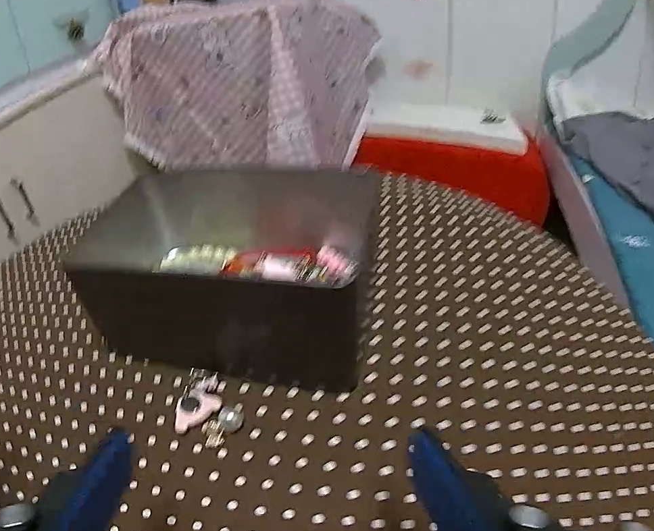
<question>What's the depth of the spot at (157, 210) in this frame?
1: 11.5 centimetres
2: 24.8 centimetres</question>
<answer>2</answer>
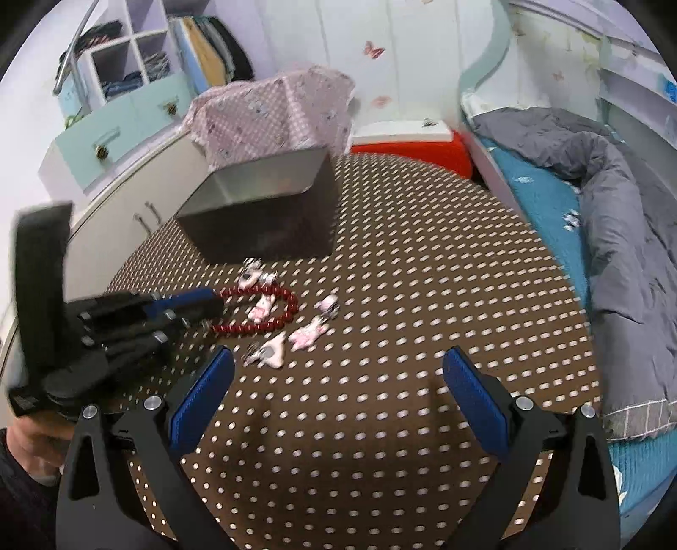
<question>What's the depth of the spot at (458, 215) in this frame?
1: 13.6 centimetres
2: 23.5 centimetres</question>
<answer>2</answer>
